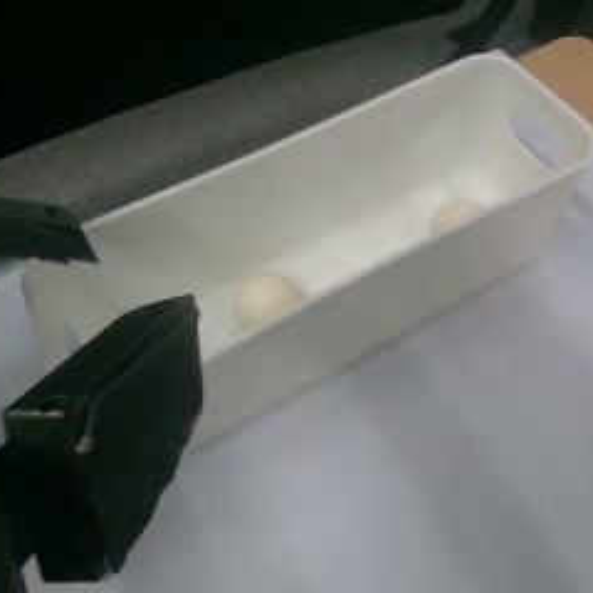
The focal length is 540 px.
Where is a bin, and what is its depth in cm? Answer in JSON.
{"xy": [366, 211], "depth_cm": 35.8}
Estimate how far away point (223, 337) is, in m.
0.33
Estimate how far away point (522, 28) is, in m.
1.49
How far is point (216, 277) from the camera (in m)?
0.33
